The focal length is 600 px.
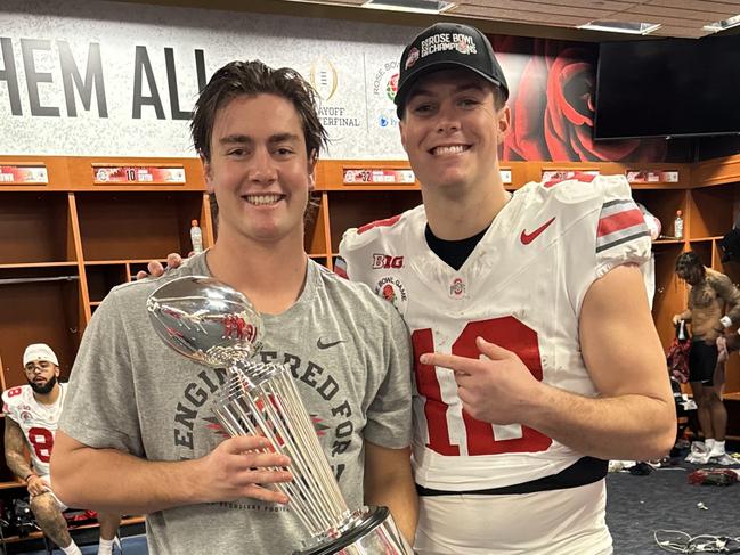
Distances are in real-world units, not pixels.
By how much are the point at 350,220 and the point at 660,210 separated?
11.7 feet

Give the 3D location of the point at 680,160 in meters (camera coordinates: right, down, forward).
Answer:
(3.48, -1.32, 6.71)

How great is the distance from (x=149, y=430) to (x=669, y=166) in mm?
6516

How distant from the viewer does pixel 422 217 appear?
150cm

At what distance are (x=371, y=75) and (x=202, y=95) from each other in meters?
4.52

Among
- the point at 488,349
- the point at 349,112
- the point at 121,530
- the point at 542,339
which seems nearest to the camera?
the point at 488,349

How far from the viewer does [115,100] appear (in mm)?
4605

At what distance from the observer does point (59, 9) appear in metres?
4.41

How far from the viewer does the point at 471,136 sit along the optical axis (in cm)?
129

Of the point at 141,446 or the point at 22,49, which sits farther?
the point at 22,49

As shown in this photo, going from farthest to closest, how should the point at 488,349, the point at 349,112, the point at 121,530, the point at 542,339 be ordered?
1. the point at 349,112
2. the point at 121,530
3. the point at 542,339
4. the point at 488,349

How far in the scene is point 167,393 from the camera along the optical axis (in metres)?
1.03

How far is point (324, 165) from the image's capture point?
484cm

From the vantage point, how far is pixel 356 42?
5379 millimetres

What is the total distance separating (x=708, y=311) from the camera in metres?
5.40

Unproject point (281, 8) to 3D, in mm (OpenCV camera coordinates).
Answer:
(-752, -2274, 5059)

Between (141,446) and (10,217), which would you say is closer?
(141,446)

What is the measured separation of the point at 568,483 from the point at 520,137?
206 inches

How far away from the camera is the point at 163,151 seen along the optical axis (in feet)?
15.6

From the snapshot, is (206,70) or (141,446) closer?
(141,446)

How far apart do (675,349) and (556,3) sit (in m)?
3.24

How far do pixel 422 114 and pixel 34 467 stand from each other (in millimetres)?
3897

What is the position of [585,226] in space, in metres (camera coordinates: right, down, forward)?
(0.44, -0.10, 1.21)
